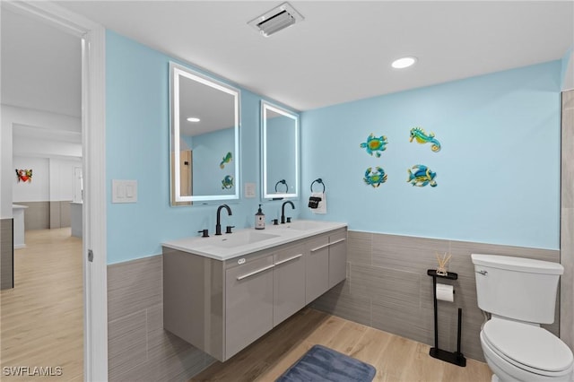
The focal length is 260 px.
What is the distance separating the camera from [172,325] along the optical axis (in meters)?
1.69

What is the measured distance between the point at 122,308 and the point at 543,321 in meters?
2.68

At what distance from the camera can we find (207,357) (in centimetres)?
202

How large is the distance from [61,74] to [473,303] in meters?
4.04

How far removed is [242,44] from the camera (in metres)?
1.67

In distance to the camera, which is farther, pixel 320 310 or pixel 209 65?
pixel 320 310

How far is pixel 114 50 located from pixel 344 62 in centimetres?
149

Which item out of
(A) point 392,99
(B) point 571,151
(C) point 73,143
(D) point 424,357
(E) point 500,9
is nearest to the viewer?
(E) point 500,9

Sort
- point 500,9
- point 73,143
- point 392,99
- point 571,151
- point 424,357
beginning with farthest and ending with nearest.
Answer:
point 73,143 → point 392,99 → point 424,357 → point 571,151 → point 500,9

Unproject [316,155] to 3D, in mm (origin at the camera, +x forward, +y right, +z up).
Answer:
(3043, 336, 409)

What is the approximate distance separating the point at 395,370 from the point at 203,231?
1.79 meters

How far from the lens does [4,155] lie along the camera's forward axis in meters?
3.62

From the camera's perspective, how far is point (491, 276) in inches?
74.9

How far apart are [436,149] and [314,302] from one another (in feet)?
6.70

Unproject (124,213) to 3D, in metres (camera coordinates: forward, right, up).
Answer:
(1.58, -0.98, -0.14)

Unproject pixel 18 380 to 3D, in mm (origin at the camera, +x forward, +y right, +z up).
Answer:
(1803, -1836, -1297)

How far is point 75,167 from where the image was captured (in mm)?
8734

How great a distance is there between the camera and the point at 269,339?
2.39 m

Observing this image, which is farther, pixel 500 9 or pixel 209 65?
pixel 209 65

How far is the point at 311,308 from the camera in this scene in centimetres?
300

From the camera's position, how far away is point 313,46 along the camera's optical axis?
1.70 meters

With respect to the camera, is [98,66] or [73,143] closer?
[98,66]

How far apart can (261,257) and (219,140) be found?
1090 mm
